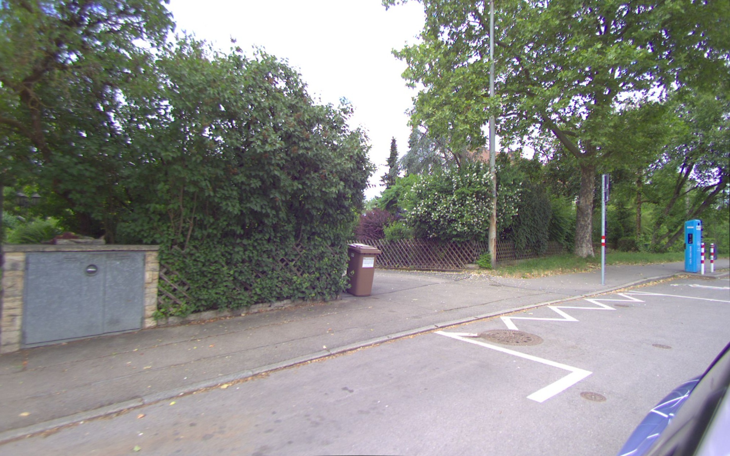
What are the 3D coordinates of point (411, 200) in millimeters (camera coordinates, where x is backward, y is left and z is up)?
(-13089, -1765, 757)

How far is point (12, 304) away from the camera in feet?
14.0

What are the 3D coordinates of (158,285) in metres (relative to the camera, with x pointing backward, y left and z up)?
(-5.35, 2.86, -0.85)

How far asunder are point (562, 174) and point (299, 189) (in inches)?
863

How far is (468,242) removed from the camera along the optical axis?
41.0 feet

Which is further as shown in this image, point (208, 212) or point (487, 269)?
point (487, 269)

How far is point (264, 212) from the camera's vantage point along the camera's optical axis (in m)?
6.14

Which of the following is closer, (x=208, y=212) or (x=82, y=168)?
(x=82, y=168)

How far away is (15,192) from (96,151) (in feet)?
4.76

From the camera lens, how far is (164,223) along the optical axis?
5388mm

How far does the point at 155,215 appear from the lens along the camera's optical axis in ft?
18.7

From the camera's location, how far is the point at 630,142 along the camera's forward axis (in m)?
13.3

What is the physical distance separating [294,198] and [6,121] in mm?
4516

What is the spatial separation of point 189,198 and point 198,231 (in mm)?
516

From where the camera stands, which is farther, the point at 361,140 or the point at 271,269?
the point at 361,140

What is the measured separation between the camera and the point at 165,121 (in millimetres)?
4639

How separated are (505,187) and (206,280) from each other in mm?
9601

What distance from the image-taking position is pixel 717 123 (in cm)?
2103

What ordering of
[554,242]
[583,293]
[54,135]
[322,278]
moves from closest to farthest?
[54,135]
[322,278]
[583,293]
[554,242]

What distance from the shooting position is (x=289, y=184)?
6252 millimetres

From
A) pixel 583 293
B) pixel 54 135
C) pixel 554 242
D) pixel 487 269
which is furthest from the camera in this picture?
pixel 554 242

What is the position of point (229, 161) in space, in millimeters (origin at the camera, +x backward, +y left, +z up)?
(-6175, 2146, 974)

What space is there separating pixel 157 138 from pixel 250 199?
1.51 meters
